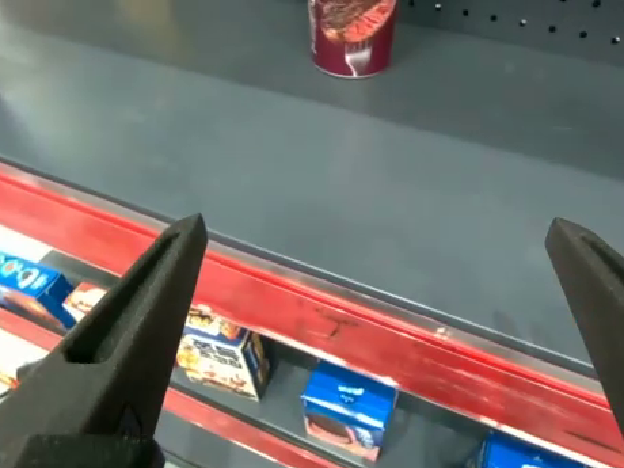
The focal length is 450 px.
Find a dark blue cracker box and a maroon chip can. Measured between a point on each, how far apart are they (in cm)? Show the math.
Dark blue cracker box: pixel (347, 402), depth ≈ 50.2 cm
Maroon chip can: pixel (352, 22), depth ≈ 34.0 cm
Difference in the image plane ≈ 35.0 cm
Depth difference = 50.2 - 34.0 = 16.2 cm
Total distance = sqrt(difference in the image plane^2 + depth difference^2) = sqrt(35.0^2 + 16.2^2) = 38.6 cm
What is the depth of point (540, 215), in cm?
28.7
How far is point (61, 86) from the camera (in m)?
0.367
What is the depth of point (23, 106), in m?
0.348
